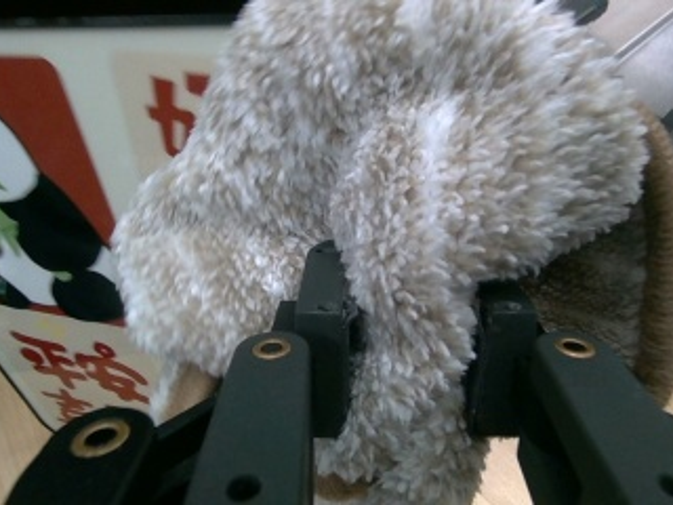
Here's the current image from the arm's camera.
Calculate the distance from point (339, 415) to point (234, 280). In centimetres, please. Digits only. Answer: 3.6
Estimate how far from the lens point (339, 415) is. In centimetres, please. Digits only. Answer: 8.0
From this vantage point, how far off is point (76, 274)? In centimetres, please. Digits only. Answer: 24.5
